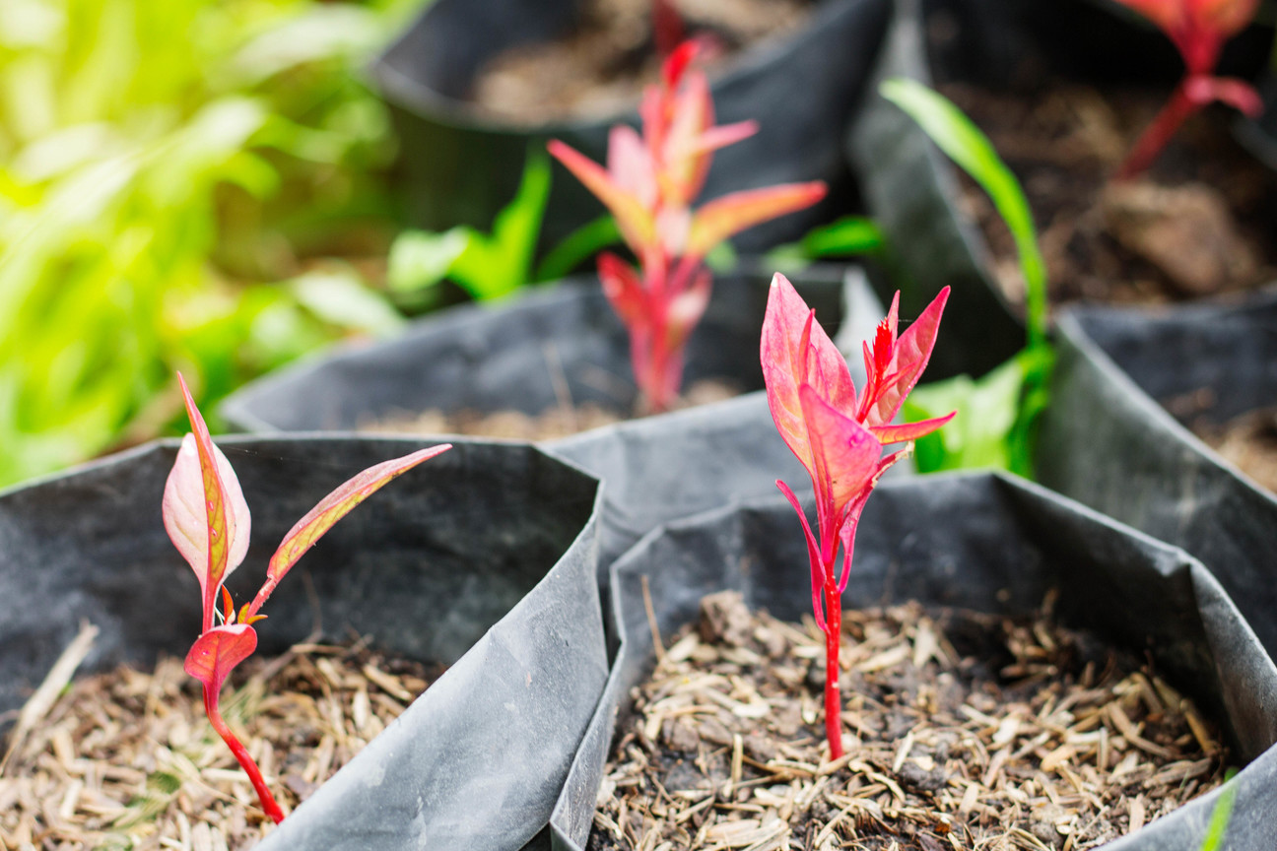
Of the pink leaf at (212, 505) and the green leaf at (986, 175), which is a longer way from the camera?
the green leaf
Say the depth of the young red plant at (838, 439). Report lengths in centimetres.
22.9 cm
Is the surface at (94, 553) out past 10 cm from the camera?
yes
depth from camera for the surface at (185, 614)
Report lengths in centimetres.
32.7 cm
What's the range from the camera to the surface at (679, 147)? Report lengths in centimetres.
36.9 cm
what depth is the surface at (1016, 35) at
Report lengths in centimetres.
58.0 cm
